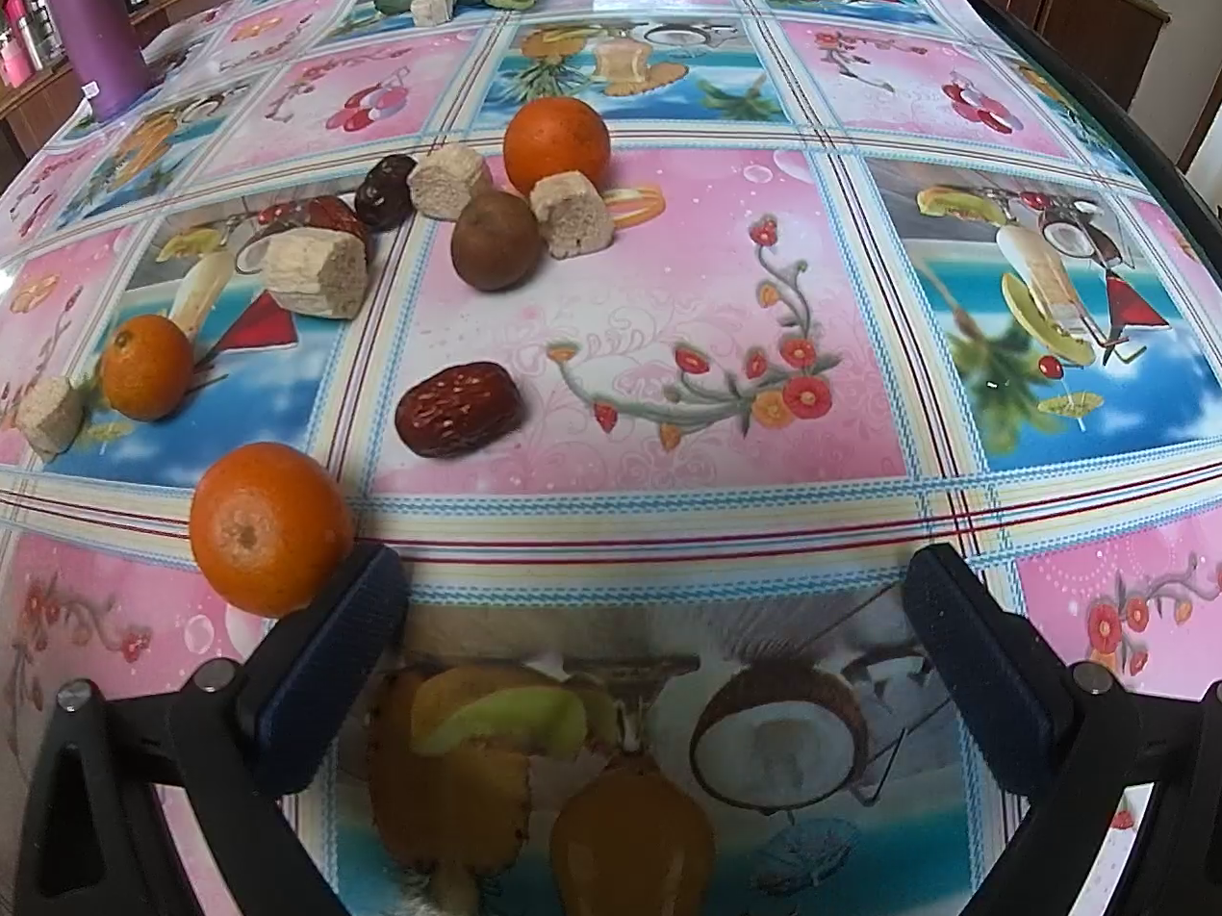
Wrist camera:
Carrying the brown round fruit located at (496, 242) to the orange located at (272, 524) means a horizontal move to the left in the frame.
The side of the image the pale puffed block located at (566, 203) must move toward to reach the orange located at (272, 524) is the left.
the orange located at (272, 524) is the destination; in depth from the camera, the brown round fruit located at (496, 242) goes closer
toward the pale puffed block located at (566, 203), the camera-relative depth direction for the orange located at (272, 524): farther
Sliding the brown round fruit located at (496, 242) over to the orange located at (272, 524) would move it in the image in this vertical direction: down.
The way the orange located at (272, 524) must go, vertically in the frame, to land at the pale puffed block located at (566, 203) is up.
